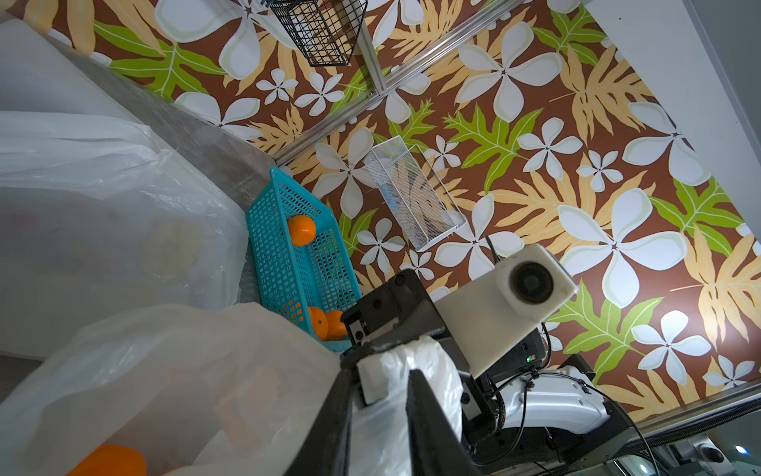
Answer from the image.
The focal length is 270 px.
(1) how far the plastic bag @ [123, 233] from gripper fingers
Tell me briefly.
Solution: Distance from the fingertips to the plastic bag @ [123, 233]: 37.8 centimeters.
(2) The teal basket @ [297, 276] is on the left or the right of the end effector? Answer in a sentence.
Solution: To reach the teal basket @ [297, 276], the hand has to go left.
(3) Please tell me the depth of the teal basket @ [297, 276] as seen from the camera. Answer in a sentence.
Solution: Relative to the camera, the teal basket @ [297, 276] sits at a depth of 42.4 centimeters.
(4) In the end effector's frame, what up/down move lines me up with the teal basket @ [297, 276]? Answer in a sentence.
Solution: For the arm to point straight at the teal basket @ [297, 276], its up/down shift in the gripper's own frame is 15.8 centimeters down.
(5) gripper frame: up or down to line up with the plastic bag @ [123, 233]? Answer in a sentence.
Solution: In the gripper frame, the vertical direction toward the plastic bag @ [123, 233] is down.
